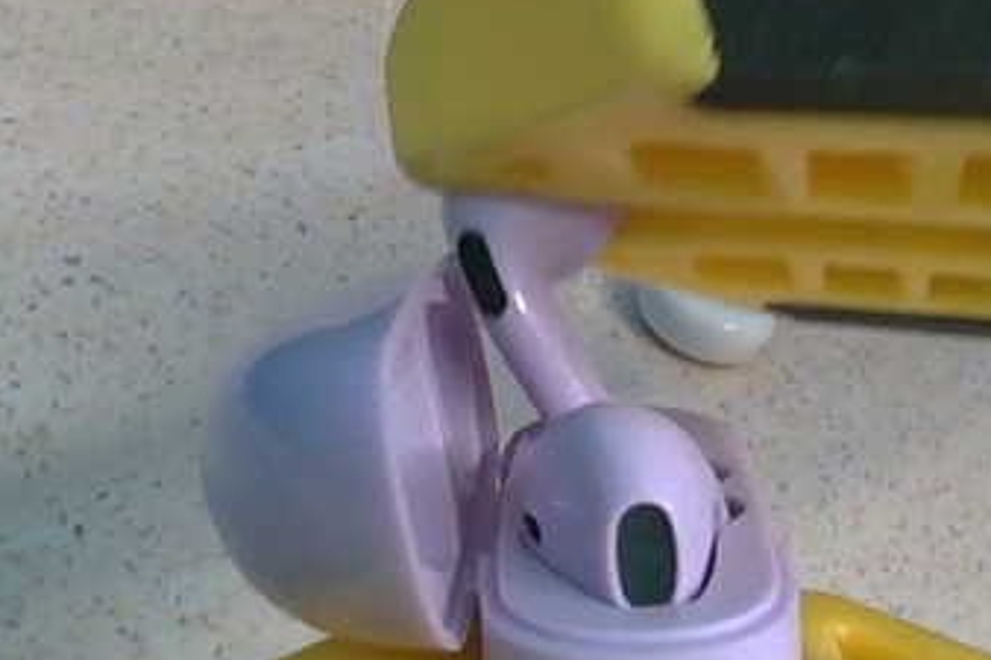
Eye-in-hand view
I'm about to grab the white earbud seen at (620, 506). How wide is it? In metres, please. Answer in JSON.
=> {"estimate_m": 0.013}
